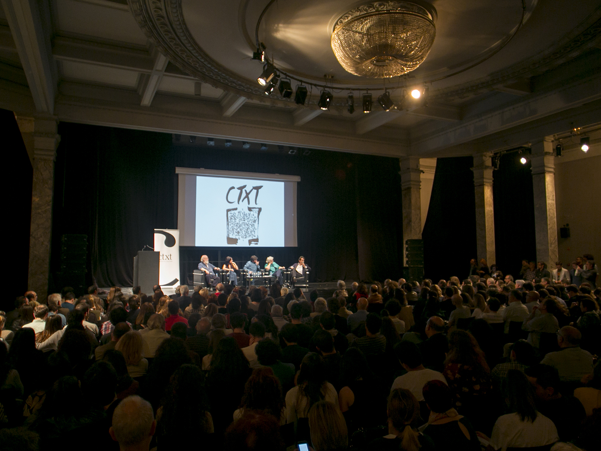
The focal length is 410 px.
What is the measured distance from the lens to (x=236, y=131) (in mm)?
9482

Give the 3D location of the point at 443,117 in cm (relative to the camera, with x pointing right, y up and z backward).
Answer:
(329, 248, -958)

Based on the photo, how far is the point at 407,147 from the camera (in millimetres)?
11563

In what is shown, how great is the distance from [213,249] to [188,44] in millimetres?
6848

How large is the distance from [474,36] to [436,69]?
111cm

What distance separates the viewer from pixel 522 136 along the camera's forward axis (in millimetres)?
10170

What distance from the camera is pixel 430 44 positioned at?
5.02 m

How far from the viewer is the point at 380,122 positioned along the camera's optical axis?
32.2 ft

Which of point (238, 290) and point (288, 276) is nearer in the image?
point (238, 290)

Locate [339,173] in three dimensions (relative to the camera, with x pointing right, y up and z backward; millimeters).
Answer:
(1283, 1711, -13603)

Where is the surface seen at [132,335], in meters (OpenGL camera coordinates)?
(-1.15, -0.74, -2.80)

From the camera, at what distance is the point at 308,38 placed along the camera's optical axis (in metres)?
5.80

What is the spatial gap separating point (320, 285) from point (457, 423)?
33.7ft

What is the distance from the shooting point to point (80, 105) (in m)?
8.23

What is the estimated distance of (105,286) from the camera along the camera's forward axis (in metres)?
10.1

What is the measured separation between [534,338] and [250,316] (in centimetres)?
277

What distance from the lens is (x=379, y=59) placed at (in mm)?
5116

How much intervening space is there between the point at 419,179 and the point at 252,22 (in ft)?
24.3

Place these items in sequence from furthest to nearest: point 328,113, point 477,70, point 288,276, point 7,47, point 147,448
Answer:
point 288,276 → point 328,113 → point 477,70 → point 7,47 → point 147,448

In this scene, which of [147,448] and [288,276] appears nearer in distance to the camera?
[147,448]

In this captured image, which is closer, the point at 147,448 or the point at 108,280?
the point at 147,448

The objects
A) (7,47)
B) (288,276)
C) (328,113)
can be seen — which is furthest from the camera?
(288,276)

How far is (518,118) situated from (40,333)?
902 centimetres
